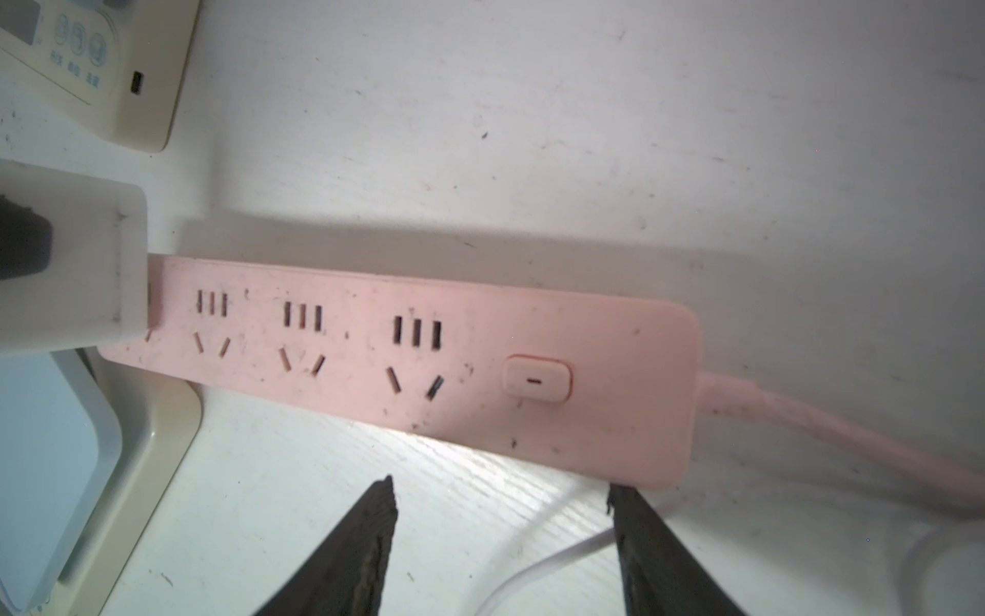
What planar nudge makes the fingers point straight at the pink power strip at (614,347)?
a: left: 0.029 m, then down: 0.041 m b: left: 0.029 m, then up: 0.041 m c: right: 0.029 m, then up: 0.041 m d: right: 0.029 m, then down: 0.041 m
c
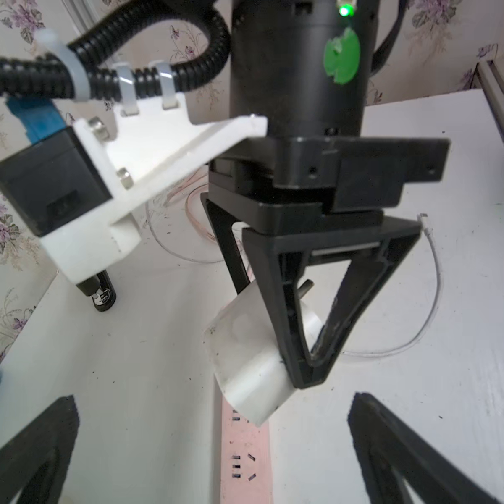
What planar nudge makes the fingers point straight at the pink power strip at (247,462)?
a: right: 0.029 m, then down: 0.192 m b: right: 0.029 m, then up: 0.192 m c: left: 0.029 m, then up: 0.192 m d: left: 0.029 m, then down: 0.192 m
a
